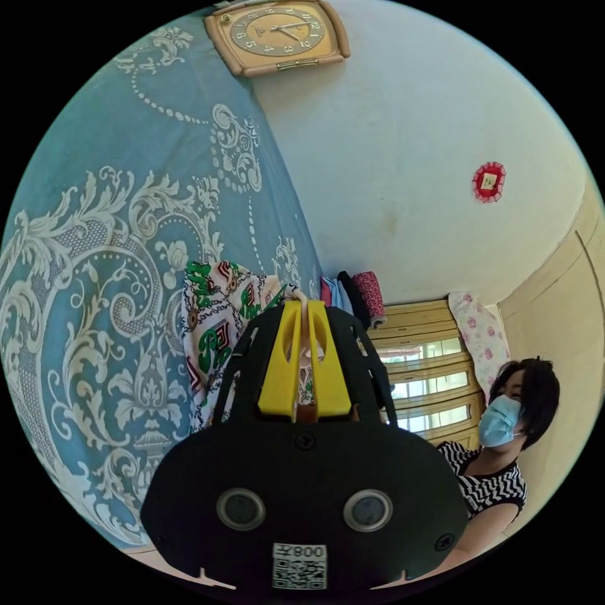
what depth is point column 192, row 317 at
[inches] about 6.8 in
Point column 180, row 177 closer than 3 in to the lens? no
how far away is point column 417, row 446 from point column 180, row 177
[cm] about 30.3 cm
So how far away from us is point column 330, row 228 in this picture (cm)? about 87.5 cm
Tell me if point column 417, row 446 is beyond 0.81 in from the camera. yes
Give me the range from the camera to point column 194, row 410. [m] about 0.156 m
